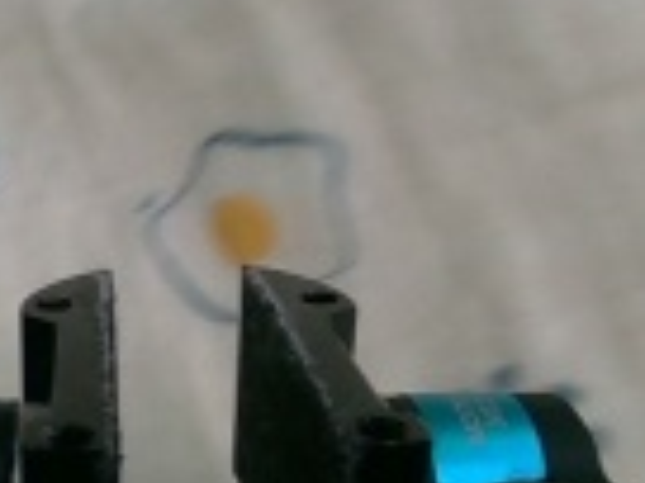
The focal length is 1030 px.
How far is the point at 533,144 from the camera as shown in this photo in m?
0.173

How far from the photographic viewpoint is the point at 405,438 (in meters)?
0.076

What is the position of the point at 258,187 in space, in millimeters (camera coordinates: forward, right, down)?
(163, -10, -8)

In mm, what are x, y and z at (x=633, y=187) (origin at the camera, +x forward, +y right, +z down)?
(169, 44, -8)

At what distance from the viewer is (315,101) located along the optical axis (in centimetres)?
17.4

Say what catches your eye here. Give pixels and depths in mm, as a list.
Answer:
- cloth (396, 16): 186 mm

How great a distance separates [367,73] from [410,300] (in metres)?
0.044

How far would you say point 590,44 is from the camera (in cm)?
18.6

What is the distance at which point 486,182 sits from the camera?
6.59 inches

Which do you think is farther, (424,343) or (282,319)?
(424,343)

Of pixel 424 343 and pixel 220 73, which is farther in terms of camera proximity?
pixel 220 73

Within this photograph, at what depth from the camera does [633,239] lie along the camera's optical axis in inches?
6.44

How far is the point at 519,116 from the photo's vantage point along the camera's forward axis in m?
0.175

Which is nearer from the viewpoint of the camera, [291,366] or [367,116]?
[291,366]

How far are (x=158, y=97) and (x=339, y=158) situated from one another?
1.23 inches

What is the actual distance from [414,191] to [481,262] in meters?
0.015

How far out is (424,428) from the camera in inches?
3.09

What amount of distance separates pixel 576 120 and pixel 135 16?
0.243 feet
